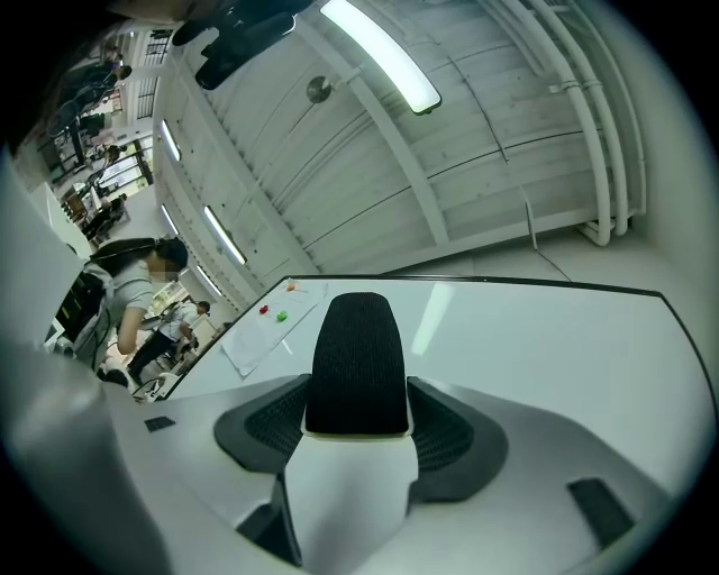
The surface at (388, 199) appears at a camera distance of 53.1 inches.
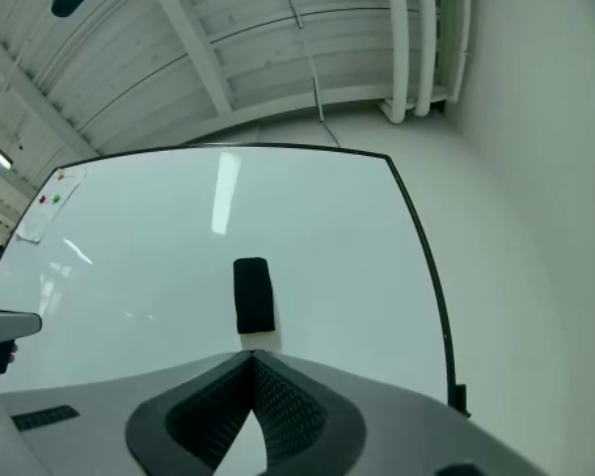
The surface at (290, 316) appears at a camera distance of 11.0 inches.
